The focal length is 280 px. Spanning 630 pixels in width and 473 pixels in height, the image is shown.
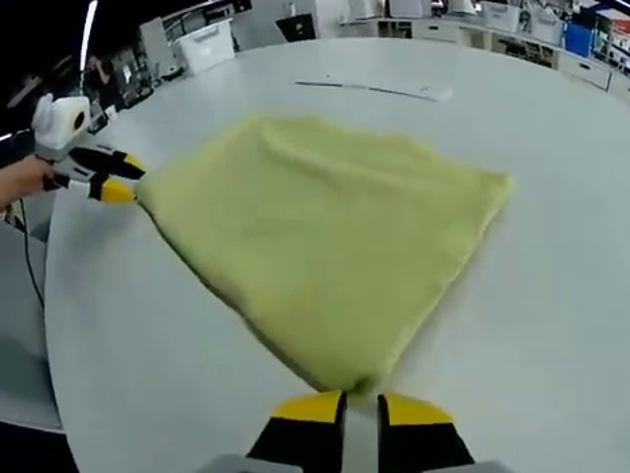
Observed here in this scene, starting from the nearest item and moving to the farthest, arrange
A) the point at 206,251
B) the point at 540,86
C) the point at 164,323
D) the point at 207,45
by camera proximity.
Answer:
the point at 164,323 → the point at 206,251 → the point at 540,86 → the point at 207,45

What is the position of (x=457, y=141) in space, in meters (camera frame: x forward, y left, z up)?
(0.252, -0.141, 0.100)

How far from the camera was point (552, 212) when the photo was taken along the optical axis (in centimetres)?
16.5

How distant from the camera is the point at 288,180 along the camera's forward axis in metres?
0.249

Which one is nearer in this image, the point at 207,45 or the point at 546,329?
the point at 546,329

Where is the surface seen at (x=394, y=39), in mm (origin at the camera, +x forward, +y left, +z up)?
(786, -242, 696)

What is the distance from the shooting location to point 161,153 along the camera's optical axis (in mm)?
408

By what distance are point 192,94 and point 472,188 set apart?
0.821 m

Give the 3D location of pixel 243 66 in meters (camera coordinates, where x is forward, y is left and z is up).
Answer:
(0.855, 0.271, 0.602)

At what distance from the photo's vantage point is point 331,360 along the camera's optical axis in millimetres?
131

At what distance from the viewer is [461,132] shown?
26.5cm

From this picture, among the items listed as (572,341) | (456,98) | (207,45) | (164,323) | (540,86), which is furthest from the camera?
(207,45)

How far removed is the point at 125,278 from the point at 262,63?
2.732 feet

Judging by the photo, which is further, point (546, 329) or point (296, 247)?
point (296, 247)

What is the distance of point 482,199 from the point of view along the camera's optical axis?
18.3 centimetres

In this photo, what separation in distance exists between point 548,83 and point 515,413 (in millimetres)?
665

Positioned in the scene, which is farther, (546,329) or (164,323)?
(164,323)

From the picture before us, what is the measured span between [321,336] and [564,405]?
0.452 ft

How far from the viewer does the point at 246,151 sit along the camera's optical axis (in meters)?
0.312

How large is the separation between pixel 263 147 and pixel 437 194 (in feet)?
0.649

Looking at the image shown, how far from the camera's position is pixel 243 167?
285mm

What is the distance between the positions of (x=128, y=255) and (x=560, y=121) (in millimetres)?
566

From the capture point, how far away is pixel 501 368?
0.107 meters
